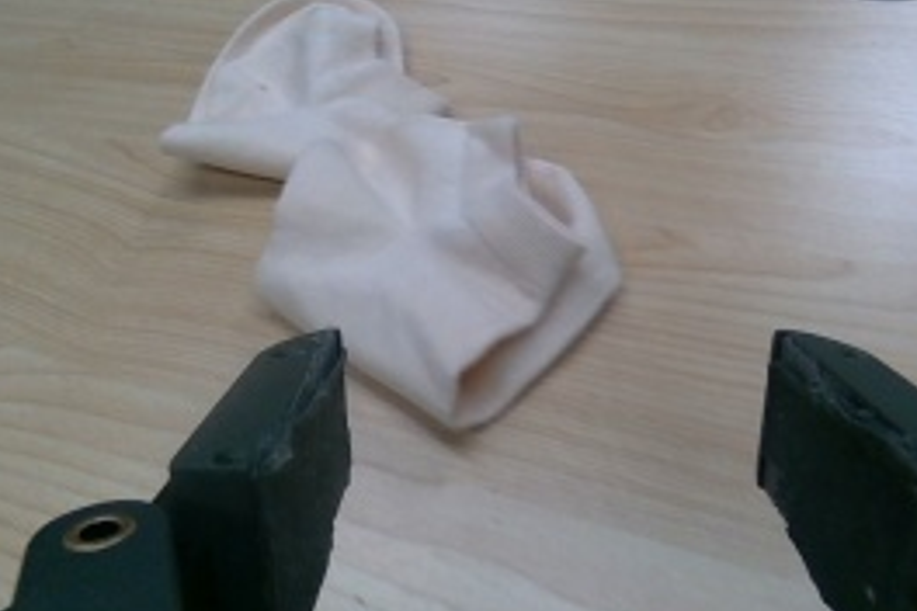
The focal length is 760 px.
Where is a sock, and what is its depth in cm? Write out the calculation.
Location: (411, 223)
Edges: (292, 320), (460, 122)
Span in pixels = √((460 − 292)² + (320 − 122)²) = 260 px
Physical span ≈ 8.1 cm
Depth = focal length × physical span / span in pixels = 760 × 8.1 / 260 = 23.7 cm
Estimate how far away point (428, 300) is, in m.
0.207
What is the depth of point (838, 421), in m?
0.081
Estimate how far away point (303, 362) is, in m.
0.092
